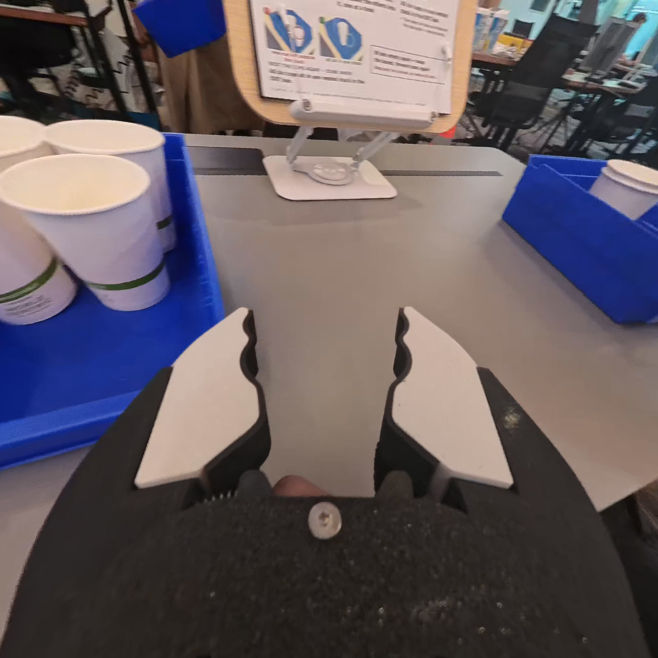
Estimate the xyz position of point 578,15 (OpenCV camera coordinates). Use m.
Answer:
(2.372, -2.982, 2.626)

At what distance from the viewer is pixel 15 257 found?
207mm

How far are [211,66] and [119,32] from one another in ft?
5.118

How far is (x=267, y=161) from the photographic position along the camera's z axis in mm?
517

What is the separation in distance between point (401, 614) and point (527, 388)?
311mm

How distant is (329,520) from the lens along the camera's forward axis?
5.1cm

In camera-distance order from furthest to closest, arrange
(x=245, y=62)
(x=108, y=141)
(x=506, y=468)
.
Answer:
(x=245, y=62) > (x=108, y=141) > (x=506, y=468)

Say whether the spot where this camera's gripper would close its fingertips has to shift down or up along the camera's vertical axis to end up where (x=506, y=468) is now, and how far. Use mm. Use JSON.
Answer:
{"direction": "down", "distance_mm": 40}

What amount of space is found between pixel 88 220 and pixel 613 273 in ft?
1.844

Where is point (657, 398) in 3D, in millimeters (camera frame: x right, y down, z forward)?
(355, 75, 298)

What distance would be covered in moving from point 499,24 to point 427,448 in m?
3.156

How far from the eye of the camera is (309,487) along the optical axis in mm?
198

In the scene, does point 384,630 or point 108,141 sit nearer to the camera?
point 384,630

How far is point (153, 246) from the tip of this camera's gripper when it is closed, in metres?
0.193

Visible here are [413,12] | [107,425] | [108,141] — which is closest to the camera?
[107,425]

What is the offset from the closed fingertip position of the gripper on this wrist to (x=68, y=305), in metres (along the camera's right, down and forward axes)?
(-0.247, -0.013, 0.120)

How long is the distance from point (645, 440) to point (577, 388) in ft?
0.214

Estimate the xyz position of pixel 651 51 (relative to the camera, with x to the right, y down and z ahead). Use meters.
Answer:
(3.507, -3.022, 3.004)

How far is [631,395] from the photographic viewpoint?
29.5 centimetres

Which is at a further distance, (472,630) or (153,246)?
(153,246)

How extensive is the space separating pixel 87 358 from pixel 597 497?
436mm

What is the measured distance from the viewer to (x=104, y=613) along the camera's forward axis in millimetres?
39

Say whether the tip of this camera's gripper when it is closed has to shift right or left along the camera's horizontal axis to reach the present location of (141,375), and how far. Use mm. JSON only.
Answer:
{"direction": "left", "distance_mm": 156}

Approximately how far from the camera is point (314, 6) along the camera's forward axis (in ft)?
1.029

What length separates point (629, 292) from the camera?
0.348 metres

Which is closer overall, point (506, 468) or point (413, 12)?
point (506, 468)

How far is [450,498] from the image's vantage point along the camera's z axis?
0.061 meters
